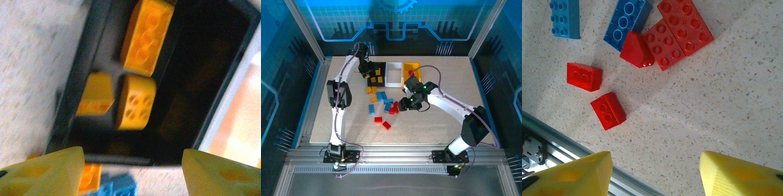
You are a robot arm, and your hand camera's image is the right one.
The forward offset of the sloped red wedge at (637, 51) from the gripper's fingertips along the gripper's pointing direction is 11.4 cm.
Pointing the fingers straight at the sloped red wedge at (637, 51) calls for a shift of 2.0 cm left and 4.2 cm up.
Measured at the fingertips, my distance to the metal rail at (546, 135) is 34.3 cm.
